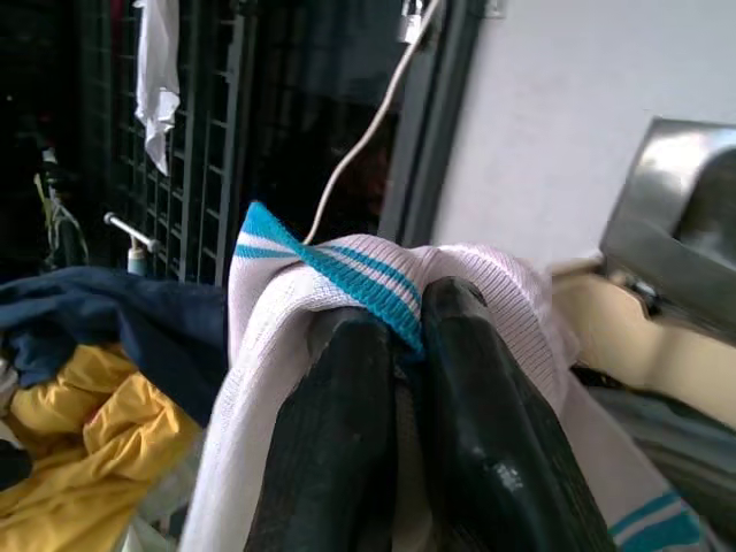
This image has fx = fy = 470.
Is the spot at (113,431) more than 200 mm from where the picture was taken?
Yes
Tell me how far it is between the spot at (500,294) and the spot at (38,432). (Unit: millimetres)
371
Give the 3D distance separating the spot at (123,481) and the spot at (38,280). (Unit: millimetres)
189
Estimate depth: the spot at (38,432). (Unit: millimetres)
332
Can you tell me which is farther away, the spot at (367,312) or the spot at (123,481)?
spot at (123,481)
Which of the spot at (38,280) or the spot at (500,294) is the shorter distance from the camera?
spot at (500,294)
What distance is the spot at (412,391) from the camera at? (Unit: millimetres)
72
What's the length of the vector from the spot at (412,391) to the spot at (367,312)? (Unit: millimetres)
14
